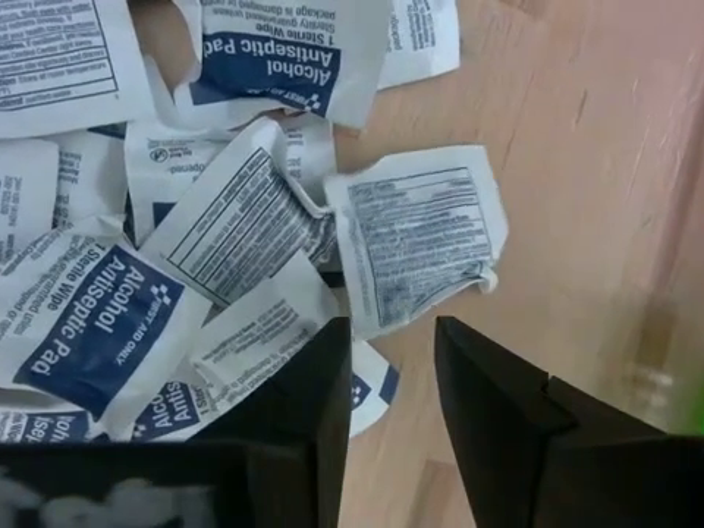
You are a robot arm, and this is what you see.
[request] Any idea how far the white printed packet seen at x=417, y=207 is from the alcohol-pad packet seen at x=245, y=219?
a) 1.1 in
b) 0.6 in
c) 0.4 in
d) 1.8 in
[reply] d)
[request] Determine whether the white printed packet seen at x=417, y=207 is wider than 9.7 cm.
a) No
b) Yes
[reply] a)
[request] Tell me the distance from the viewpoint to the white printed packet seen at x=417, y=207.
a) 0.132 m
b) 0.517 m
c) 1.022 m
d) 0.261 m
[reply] a)
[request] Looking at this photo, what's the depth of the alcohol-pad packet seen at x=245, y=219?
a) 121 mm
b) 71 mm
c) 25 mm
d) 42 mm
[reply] a)
